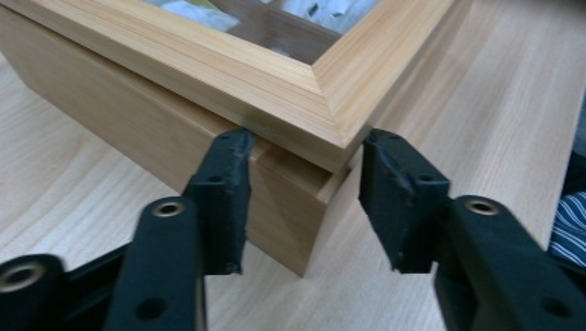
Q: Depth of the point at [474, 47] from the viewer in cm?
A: 28.3 cm.
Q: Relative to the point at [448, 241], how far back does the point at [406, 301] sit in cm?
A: 8.2 cm.
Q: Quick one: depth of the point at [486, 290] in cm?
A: 5.7 cm.
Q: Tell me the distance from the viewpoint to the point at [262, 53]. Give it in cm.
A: 10.1 cm.
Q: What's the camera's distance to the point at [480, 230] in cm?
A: 6.5 cm.
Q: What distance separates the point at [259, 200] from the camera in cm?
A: 11.5 cm.
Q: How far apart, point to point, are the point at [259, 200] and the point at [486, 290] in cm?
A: 7.4 cm.
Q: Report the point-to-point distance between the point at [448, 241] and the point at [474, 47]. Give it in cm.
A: 26.8 cm.
